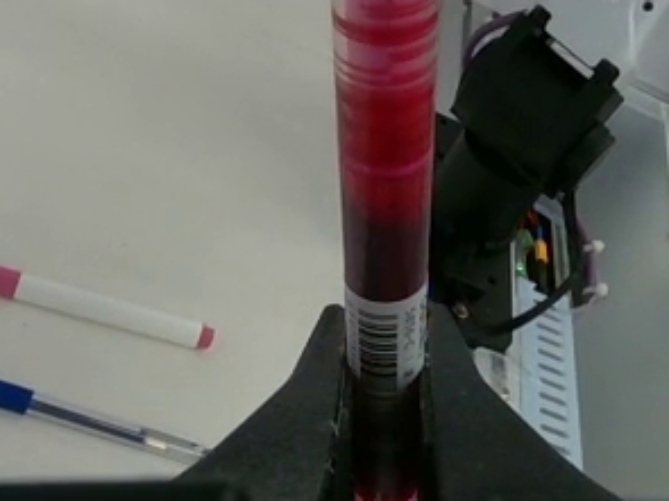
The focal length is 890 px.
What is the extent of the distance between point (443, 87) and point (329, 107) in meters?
0.121

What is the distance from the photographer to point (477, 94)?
481 mm

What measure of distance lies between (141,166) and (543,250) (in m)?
0.270

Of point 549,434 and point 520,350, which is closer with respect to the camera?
point 549,434

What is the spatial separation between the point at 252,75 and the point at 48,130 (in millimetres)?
154

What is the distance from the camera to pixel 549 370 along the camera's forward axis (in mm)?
526

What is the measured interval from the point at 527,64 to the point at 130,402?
0.262 m

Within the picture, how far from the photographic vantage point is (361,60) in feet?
0.286

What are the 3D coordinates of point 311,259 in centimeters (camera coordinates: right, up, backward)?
(-1.2, -0.5, -50.8)

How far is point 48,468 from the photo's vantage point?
373 mm

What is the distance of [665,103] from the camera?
82.7cm

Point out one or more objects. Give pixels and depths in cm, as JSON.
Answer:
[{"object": "red pen", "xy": [384, 75], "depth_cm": 8.7}]

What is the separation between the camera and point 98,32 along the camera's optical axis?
565 millimetres

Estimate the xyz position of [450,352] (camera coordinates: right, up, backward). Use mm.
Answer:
(16, -14, -122)

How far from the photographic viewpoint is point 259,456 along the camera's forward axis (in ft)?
0.286

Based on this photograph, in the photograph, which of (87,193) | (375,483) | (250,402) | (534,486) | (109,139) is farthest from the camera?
(109,139)

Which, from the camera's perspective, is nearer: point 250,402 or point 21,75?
point 250,402

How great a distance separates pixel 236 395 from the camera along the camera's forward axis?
0.430 meters
